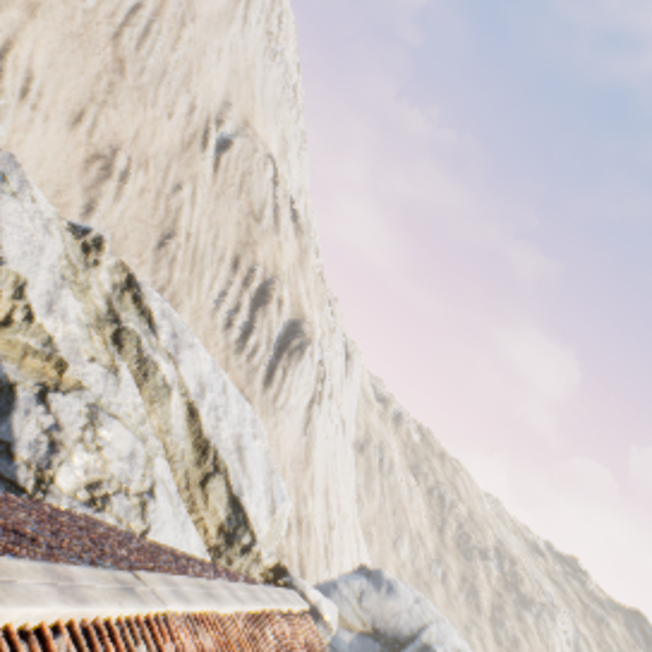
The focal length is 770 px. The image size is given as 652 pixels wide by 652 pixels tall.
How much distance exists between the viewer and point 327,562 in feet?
151

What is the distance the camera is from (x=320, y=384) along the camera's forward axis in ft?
169

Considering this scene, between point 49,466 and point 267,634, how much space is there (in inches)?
265

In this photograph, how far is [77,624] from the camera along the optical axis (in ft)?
17.4

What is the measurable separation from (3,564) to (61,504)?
10415 millimetres

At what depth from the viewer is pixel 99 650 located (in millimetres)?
5407

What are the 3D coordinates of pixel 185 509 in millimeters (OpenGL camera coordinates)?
(-2855, -3916, -18125)

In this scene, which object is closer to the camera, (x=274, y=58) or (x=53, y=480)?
(x=53, y=480)

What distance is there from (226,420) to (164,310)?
3351 mm

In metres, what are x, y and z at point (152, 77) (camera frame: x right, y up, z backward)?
(-10.38, 15.67, -49.92)

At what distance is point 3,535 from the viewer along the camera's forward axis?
22.5ft

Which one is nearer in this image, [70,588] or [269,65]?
[70,588]

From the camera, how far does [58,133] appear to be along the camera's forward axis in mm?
40391

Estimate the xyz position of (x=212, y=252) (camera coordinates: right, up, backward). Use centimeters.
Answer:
(-646, 465, -4865)

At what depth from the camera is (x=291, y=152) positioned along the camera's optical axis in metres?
76.4

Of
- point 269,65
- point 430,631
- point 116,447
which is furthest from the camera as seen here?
point 269,65

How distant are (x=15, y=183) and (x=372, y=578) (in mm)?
16669

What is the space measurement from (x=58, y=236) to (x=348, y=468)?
47.9 m

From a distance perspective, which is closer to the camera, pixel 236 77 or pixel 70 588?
pixel 70 588

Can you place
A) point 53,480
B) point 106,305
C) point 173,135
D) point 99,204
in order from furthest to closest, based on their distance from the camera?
point 173,135, point 99,204, point 106,305, point 53,480

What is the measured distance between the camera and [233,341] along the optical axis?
46.2 metres

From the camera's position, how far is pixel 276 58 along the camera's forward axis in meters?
74.7

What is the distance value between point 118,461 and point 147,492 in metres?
0.87
